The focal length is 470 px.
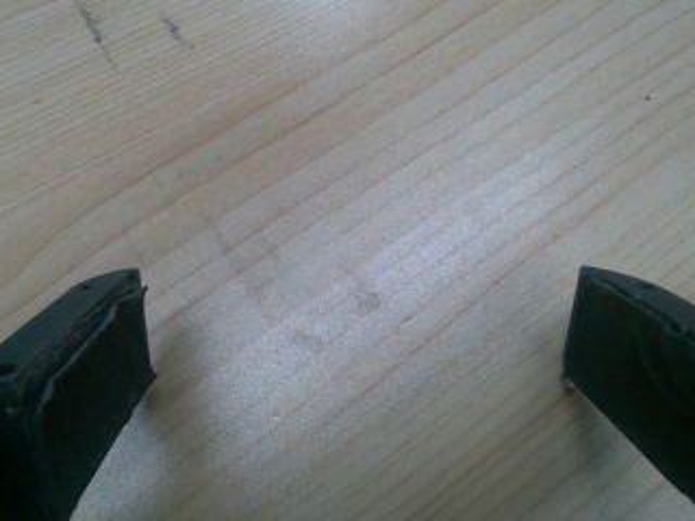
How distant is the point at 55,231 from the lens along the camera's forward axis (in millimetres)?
114

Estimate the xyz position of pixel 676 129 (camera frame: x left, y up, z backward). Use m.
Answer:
(-0.086, 0.034, -0.131)

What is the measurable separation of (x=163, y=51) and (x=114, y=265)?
0.069 metres

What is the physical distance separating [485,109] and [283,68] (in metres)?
0.058

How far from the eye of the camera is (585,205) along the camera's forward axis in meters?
0.121

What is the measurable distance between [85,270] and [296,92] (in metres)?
0.074

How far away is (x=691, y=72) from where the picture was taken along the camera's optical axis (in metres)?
0.138

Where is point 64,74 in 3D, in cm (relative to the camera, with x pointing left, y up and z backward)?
(8.4, 5.5, -13.2)

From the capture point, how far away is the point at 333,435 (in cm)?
9.9

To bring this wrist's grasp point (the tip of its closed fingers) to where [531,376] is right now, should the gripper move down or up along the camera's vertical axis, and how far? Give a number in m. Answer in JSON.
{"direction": "down", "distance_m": 0.018}

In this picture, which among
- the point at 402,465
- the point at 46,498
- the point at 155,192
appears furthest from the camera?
the point at 155,192

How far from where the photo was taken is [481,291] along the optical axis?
0.112m

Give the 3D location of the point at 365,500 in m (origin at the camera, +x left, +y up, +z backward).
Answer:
(-0.004, -0.048, -0.095)

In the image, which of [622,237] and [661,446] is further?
[622,237]

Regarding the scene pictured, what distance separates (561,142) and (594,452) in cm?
7.6

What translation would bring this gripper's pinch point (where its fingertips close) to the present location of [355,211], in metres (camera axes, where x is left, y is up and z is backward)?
(-0.003, 0.020, -0.004)

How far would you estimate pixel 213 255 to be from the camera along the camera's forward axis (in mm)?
113

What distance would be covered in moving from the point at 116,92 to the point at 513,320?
12.3cm

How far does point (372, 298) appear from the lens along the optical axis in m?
0.110

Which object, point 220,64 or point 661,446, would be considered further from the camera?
point 220,64

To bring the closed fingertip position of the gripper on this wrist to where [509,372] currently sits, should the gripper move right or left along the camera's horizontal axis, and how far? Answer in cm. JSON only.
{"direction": "right", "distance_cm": 3.6}

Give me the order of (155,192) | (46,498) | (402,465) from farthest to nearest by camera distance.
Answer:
(155,192) → (402,465) → (46,498)

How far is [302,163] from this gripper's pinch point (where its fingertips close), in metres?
0.036

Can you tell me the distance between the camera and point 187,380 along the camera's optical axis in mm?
102

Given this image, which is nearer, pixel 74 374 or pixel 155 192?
pixel 74 374

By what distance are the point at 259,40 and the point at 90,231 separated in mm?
74

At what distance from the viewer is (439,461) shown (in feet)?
0.323
